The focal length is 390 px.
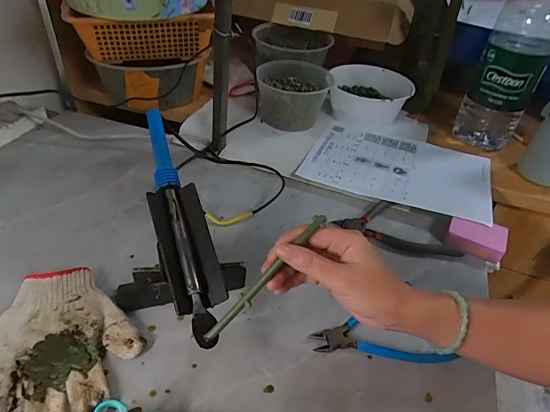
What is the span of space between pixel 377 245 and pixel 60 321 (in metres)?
0.402

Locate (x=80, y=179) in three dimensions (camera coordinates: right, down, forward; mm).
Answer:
(-321, -44, 639)

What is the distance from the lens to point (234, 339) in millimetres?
428

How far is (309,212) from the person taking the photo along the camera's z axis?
0.612 metres

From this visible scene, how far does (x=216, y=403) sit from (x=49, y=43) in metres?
0.807

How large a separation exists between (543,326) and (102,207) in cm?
56.4

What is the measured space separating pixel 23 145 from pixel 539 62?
90.0 cm

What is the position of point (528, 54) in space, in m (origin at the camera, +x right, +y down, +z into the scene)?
(0.416, -0.250, 0.653)

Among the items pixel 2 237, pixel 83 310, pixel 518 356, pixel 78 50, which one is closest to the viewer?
pixel 518 356

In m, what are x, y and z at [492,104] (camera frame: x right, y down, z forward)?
(0.382, -0.178, 0.697)

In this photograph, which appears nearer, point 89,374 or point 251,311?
point 89,374

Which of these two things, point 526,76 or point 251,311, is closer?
point 251,311

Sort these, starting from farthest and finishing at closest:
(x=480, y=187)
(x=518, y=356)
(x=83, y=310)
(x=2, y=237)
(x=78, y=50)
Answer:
(x=78, y=50) → (x=480, y=187) → (x=2, y=237) → (x=83, y=310) → (x=518, y=356)

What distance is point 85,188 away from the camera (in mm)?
622

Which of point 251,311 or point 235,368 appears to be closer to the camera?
point 235,368

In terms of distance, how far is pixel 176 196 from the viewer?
1.419ft

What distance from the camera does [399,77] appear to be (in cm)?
83.0

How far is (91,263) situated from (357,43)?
0.734m

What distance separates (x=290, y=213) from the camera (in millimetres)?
599

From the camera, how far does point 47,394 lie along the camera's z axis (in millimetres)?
361

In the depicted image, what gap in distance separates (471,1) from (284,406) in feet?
3.472

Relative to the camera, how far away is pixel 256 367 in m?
0.405

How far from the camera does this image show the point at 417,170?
0.673 m
